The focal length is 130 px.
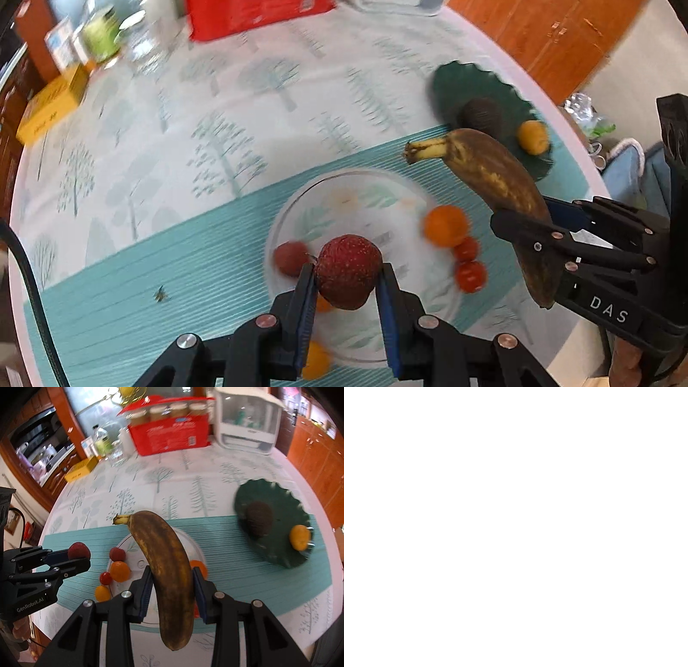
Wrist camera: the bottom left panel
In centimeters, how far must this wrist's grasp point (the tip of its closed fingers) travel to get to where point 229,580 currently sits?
13.6

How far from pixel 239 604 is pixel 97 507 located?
41.2 centimetres

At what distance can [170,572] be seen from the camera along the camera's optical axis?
3.88 inches

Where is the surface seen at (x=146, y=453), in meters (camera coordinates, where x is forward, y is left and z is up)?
(0.431, 0.099, 0.315)

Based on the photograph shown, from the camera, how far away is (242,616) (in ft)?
0.206

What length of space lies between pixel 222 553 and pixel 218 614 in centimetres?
18.4

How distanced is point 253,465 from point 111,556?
49.7cm

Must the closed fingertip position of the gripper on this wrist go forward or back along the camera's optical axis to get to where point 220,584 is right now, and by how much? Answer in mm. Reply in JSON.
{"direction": "forward", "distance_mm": 81}

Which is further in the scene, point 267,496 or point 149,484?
point 149,484

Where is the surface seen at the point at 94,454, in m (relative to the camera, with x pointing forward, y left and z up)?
(0.494, 0.399, 0.411)

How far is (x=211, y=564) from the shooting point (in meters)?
0.229

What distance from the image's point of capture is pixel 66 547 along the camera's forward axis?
0.300 meters

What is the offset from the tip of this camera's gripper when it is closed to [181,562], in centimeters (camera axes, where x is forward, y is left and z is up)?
(-2.6, -0.6, 1.5)

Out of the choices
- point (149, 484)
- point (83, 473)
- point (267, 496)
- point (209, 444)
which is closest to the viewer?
point (267, 496)

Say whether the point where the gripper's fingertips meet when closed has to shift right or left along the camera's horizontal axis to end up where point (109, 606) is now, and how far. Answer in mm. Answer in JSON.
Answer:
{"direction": "left", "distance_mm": 42}

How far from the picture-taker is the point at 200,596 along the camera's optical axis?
8.2 cm

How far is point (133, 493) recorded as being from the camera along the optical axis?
1.135 feet

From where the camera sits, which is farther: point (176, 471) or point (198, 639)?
point (176, 471)

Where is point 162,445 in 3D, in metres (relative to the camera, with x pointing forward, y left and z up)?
(0.405, 0.036, 0.330)

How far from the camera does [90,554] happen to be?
5.72 inches

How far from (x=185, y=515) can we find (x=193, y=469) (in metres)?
0.175

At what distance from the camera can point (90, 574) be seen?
252 millimetres

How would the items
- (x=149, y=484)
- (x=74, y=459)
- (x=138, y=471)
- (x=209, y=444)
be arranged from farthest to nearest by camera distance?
(x=74, y=459) → (x=209, y=444) → (x=138, y=471) → (x=149, y=484)

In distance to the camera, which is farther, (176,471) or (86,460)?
(86,460)

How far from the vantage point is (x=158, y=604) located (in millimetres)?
101

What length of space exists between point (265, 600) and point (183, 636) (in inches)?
7.35

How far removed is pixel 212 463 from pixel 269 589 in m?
0.383
